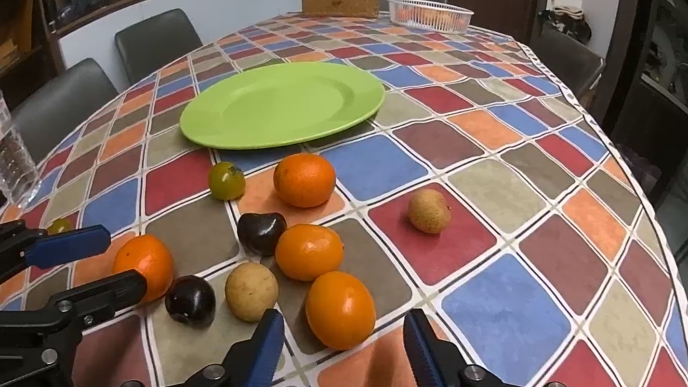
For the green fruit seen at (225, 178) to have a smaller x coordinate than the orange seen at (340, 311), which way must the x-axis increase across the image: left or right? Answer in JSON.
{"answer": "right"}
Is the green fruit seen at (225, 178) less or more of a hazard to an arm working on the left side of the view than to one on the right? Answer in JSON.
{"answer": "more"}
